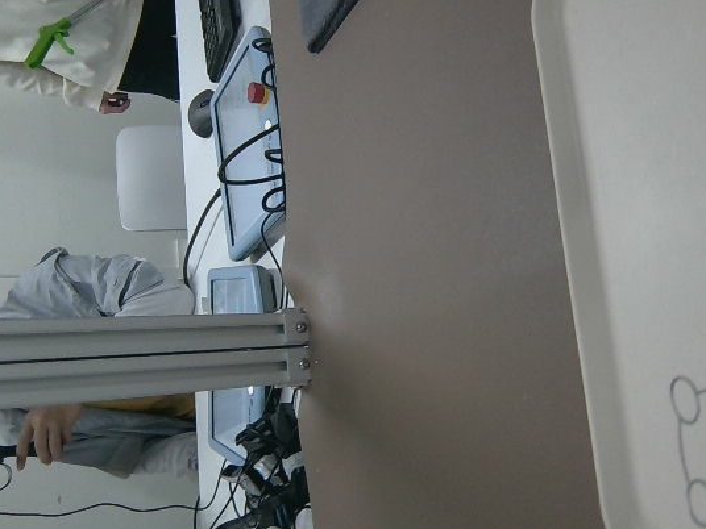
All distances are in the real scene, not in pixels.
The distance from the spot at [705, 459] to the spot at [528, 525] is 11.5 cm.
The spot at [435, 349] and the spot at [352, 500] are 16.6 cm apart.
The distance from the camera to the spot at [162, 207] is 171.9 cm.
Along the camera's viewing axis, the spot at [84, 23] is 146.9 cm out.
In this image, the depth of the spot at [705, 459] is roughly 24.9 cm.
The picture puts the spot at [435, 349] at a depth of 40.5 cm.
